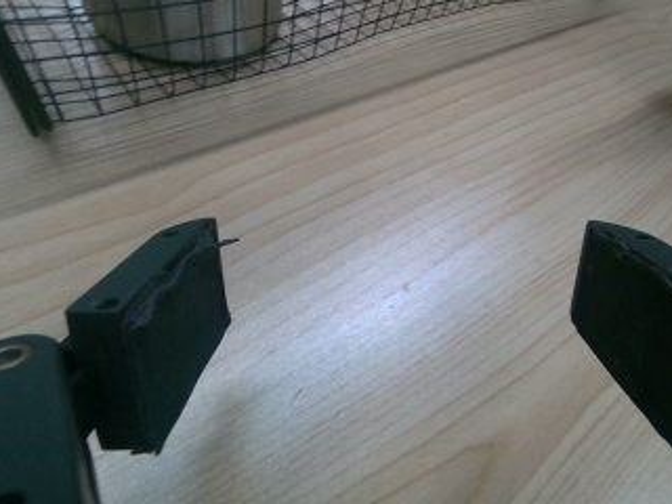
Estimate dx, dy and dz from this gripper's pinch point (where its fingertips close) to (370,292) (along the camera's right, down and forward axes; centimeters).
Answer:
(-0.7, 1.2, 4.2)

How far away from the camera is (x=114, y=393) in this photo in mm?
72

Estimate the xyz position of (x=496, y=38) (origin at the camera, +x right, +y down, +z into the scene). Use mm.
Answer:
(94, -124, 258)

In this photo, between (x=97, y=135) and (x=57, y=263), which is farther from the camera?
(x=97, y=135)

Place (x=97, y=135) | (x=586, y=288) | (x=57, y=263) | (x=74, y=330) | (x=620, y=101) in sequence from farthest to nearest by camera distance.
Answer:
(x=620, y=101), (x=97, y=135), (x=57, y=263), (x=586, y=288), (x=74, y=330)

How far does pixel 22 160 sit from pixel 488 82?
0.677ft

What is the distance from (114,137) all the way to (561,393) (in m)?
0.18

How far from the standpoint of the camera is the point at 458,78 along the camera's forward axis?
0.751 feet

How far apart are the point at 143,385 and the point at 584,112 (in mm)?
243

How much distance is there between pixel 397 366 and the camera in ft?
0.46

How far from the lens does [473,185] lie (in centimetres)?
18.7

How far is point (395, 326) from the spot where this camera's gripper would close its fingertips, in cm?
4.2

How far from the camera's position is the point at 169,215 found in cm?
16.0

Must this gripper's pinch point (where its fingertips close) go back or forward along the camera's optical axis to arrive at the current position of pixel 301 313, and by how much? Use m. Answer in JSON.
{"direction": "forward", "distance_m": 0.035}

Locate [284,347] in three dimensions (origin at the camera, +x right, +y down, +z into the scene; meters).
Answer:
(-0.015, 0.029, 0.139)

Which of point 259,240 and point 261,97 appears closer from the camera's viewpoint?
point 259,240

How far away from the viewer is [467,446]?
0.419ft

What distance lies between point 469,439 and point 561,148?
149 mm

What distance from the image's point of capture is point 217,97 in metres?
0.20

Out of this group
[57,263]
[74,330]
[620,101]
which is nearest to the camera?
[74,330]

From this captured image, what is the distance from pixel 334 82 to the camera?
0.21 m

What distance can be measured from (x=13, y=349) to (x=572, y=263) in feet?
0.56

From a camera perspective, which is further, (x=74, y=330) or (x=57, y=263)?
(x=57, y=263)

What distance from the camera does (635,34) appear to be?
0.29 metres

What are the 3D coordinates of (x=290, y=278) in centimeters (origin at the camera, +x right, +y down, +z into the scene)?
(-1.4, 0.9, 15.2)

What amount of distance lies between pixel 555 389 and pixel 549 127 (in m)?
0.14

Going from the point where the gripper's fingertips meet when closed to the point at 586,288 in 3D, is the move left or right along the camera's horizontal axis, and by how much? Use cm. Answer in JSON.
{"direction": "right", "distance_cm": 3.5}
